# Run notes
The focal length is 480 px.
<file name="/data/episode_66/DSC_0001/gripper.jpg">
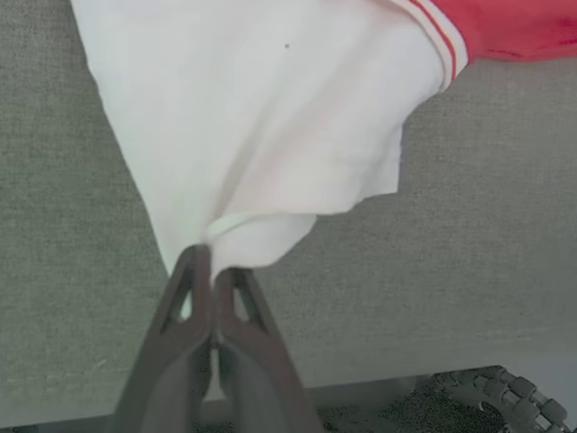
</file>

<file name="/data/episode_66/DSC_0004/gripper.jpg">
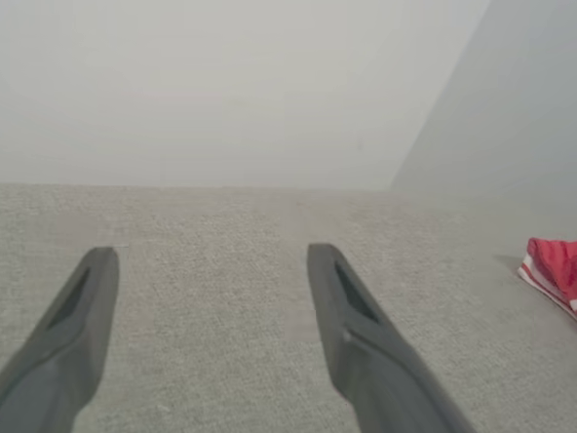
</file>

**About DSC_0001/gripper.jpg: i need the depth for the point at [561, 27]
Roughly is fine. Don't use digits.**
twenty-three centimetres

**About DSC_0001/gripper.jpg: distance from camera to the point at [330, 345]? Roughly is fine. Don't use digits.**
twenty centimetres

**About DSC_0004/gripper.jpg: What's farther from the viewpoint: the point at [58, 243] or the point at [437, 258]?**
the point at [437, 258]

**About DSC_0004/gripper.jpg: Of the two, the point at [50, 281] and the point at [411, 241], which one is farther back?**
the point at [411, 241]

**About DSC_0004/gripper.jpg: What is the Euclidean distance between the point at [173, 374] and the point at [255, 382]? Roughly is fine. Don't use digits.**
three centimetres

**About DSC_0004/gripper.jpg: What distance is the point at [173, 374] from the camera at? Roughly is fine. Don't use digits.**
nineteen centimetres

